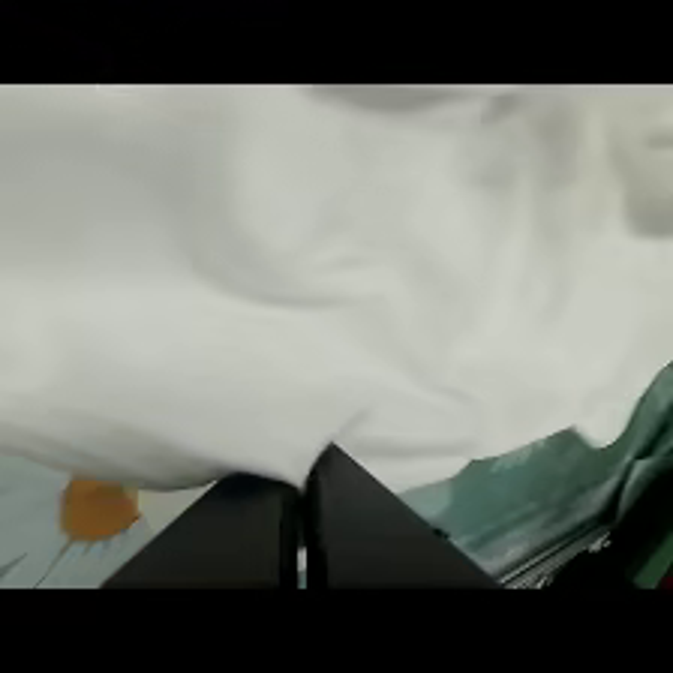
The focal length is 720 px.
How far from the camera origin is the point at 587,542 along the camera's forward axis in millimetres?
637

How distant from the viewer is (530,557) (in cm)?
56.9

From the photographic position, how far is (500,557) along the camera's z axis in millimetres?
518

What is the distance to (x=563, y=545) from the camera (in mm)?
611

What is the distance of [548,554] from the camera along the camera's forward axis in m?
0.598

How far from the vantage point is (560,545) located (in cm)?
60.6
